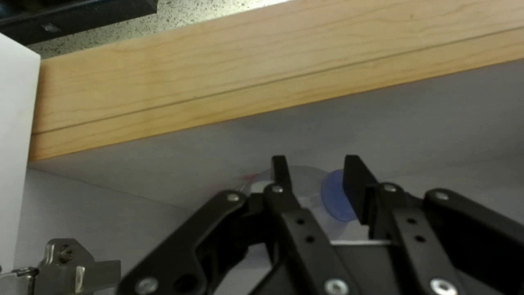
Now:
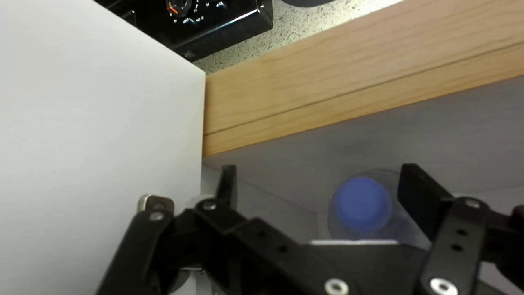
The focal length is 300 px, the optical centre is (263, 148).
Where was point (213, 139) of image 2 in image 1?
[47, 140]
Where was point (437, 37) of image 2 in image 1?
[290, 49]
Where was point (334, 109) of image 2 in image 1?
[190, 113]
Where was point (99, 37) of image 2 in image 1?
out of view
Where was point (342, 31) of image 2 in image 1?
[204, 29]
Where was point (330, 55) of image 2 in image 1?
[190, 53]
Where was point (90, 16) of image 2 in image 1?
out of view
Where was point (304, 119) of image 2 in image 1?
[158, 122]
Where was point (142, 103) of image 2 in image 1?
out of view
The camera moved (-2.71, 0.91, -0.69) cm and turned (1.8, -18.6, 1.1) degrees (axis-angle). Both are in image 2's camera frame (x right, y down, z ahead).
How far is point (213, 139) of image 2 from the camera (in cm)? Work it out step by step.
In image 1: (47, 140)
Lens distortion: small
Corrected for the turn = (47, 140) rotated by (-1.8, 18.6, -1.1) degrees = (170, 153)
Disparity in x = 170 - 213 = -43 px
Pixels from centre = 170 - 263 = -93 px
Depth = (focal length * move right - pixels from centre * move ahead) / disparity = (300 * (-2.71) - (-93) * (-0.69)) / (-43) = (-813 - 64.17) / (-43) = -877.17 / (-43) = 20.4 cm
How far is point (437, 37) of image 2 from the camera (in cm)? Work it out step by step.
In image 1: (290, 49)
Lens distortion: small
Corrected for the turn = (290, 49) rotated by (-1.8, 18.6, -1.1) degrees = (392, 50)
Disparity in x = 392 - 437 = -45 px
Pixels from centre = 392 - 263 = 129 px
Depth = (focal length * move right - pixels from centre * move ahead) / disparity = (300 * (-2.71) - 129 * (-0.69)) / (-45) = (-813 - (-89.01)) / (-45) = -723.99 / (-45) = 16.1 cm
